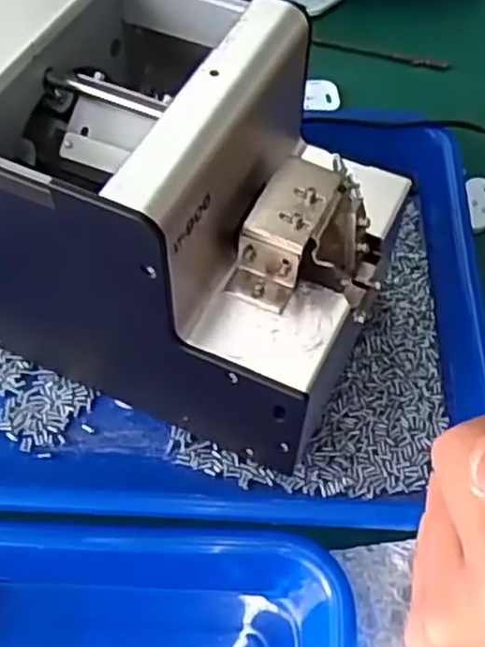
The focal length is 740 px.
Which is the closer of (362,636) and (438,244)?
(362,636)

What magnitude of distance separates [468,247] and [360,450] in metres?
0.15

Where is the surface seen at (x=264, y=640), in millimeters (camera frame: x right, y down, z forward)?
(9, 132, 304)

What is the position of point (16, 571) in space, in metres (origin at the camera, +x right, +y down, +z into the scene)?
(-0.096, 0.105, 0.309)

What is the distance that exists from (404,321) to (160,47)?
0.589 feet

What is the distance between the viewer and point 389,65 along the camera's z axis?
510 millimetres

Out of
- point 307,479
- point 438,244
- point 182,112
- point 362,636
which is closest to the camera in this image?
point 182,112

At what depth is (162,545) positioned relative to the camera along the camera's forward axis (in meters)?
0.30

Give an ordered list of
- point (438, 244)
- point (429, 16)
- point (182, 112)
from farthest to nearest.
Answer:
1. point (429, 16)
2. point (438, 244)
3. point (182, 112)

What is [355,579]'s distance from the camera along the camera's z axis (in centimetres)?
31.1

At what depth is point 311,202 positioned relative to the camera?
11.52 inches

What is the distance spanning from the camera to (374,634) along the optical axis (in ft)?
0.97

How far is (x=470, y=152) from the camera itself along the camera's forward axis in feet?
1.48

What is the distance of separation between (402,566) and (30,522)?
0.15 m

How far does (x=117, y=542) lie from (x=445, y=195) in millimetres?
270

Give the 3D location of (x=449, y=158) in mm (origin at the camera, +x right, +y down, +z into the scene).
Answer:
(119, -94, 431)

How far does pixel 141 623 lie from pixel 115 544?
0.123 ft

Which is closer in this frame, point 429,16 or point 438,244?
point 438,244

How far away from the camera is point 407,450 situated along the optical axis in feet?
1.14

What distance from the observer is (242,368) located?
277 mm

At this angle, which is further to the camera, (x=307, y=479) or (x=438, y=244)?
(x=438, y=244)

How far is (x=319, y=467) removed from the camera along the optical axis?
341mm

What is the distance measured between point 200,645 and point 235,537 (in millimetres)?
48
